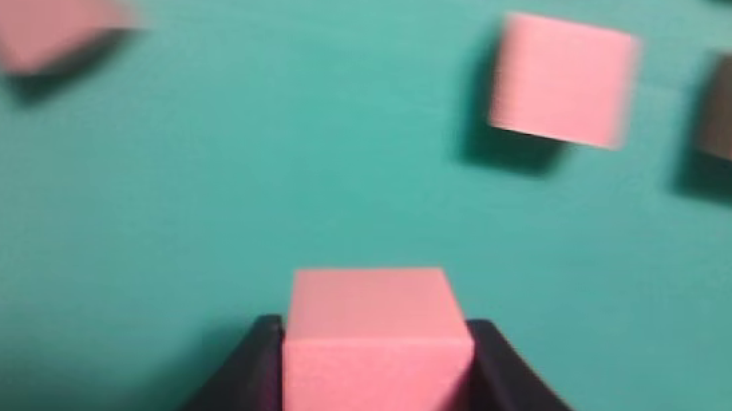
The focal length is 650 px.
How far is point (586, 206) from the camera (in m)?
0.20
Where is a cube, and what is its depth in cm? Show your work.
Location: (374, 388)
Edges: (283, 388), (466, 388)
Span in the image = 466 - 283 = 183 px
Real span ≈ 2.9 cm
Depth = focal length * real span / span in the image = 650 * 2.9 / 183 = 10.3 cm
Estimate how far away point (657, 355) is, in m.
0.21
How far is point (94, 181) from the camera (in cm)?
20.9
